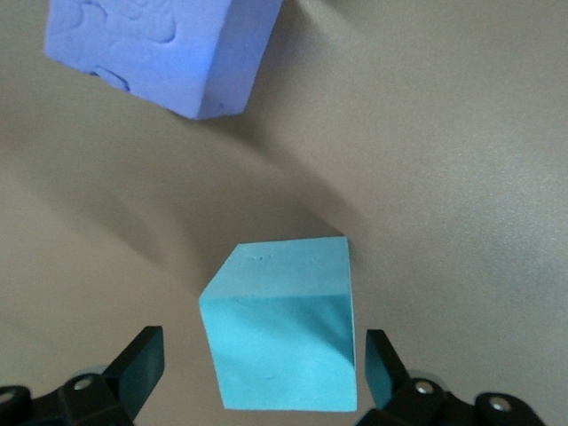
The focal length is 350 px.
Suppose you tipped the photo onto its side so its top edge faced right. Which of the light blue cube at (282, 351) or the purple cube at (161, 49) would sit nearer the left edge? Answer: The light blue cube.
If the photo were rotated 180 degrees, would the light blue cube at (282, 351) be to the left or right of the purple cube at (161, 49)? Answer: Left.
If the photo were rotated 180 degrees, which side of the light blue cube at (282, 351) would the purple cube at (161, 49) be on, left or right? Answer: Right.
